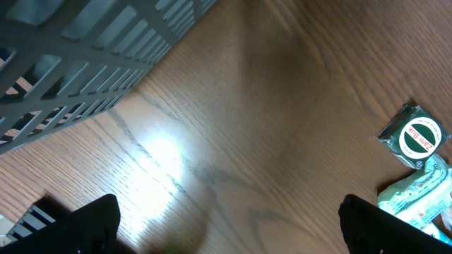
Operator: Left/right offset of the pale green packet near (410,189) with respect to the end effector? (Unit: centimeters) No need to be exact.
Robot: The lateral offset of the pale green packet near (410,189) from the gripper fingertips is 25 centimeters to the right.
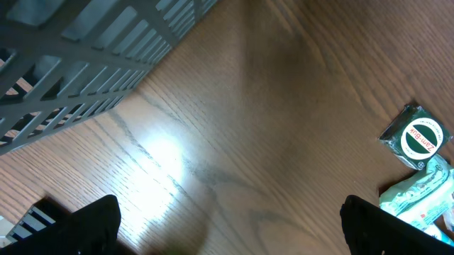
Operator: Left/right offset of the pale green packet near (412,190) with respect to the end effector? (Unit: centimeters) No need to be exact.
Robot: The lateral offset of the pale green packet near (412,190) from the gripper fingertips is 25 centimeters to the right.
